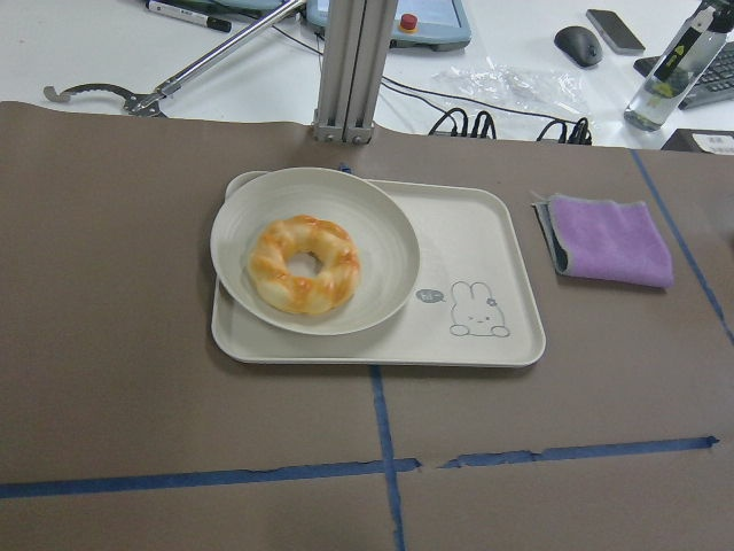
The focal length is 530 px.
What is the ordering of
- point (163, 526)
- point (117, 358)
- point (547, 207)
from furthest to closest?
point (547, 207), point (117, 358), point (163, 526)

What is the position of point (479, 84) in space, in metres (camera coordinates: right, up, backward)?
(0.197, 0.341, -0.937)

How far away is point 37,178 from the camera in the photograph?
526mm

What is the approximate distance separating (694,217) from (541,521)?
1.499ft

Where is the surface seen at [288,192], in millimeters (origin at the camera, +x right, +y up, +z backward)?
(-82, 89, -552)

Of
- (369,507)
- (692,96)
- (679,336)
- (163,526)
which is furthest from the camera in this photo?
(692,96)

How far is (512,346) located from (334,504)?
0.222m

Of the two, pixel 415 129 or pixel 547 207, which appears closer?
pixel 547 207

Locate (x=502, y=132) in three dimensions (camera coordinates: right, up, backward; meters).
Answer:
(0.221, 0.238, -0.870)

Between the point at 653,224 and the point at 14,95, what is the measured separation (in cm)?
84.3

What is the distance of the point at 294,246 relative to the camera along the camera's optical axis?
500 millimetres

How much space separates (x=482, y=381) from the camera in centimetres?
48.5

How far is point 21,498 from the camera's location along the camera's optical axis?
36.9 cm

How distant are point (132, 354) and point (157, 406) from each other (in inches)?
2.07

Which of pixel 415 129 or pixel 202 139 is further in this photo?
pixel 415 129

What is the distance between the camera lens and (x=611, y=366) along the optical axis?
1.707 feet

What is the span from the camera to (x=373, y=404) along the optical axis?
45.4cm

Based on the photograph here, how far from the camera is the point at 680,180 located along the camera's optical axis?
71.0 cm

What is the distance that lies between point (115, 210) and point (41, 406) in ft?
0.656

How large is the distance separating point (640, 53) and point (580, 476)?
3.261 ft

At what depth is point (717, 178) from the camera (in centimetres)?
72.8

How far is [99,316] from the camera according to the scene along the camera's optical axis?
1.493ft

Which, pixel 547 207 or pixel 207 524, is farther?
pixel 547 207
